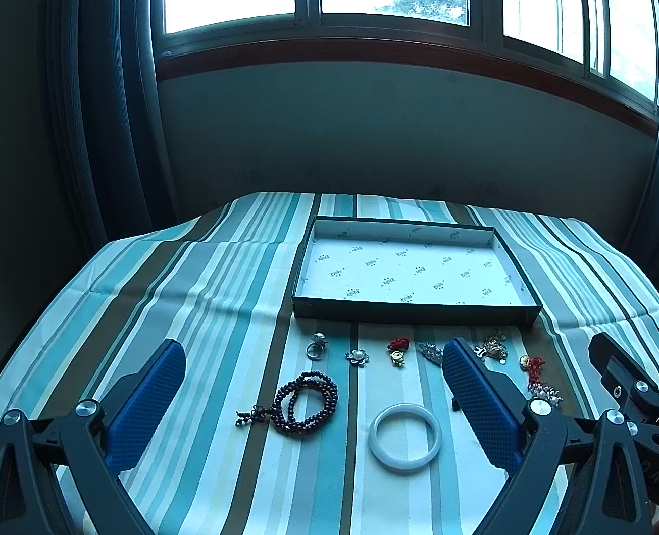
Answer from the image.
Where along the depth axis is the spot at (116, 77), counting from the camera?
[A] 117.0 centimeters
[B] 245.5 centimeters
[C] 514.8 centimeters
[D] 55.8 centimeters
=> [D] 55.8 centimeters
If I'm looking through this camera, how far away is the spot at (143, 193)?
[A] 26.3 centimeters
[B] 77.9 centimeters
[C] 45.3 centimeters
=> [B] 77.9 centimeters
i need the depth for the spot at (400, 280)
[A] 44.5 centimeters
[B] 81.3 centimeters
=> [A] 44.5 centimeters
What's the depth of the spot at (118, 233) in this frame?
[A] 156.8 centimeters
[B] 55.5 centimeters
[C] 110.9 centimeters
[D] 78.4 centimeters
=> [D] 78.4 centimeters
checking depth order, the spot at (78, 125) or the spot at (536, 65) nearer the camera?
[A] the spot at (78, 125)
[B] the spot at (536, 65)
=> [A] the spot at (78, 125)
